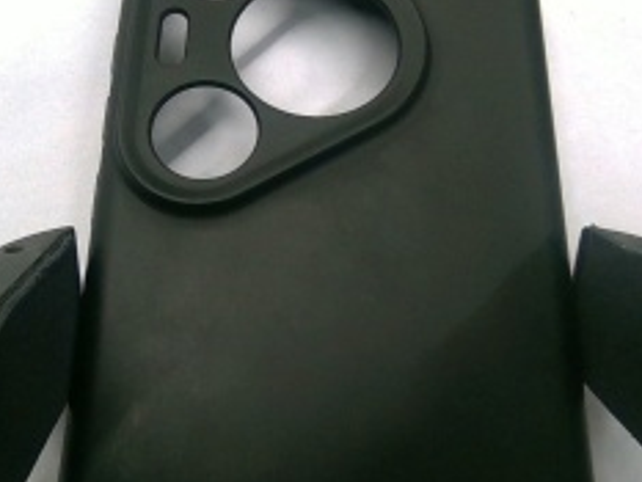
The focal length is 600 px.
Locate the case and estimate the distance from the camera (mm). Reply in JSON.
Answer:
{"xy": [326, 172], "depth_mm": 90}

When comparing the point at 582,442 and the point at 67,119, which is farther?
the point at 67,119

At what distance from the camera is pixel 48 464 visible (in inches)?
3.24

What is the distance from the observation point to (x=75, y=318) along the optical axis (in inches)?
3.27

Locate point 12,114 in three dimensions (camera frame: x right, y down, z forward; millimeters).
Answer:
(-59, -24, 109)

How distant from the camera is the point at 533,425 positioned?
83 mm

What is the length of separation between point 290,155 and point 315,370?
0.103 ft

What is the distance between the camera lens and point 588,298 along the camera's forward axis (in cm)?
8.9

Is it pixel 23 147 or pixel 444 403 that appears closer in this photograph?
pixel 444 403

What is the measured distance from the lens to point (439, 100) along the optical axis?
95 millimetres

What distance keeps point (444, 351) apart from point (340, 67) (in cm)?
6.2

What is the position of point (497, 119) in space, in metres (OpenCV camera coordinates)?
(0.027, -0.019, 0.095)

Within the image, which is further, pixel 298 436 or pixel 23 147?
pixel 23 147

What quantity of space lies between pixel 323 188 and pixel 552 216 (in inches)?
1.34

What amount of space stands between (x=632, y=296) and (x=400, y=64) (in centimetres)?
4.6

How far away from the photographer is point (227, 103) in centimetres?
11.1

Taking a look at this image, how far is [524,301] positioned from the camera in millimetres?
88

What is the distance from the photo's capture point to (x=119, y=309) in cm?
8.3
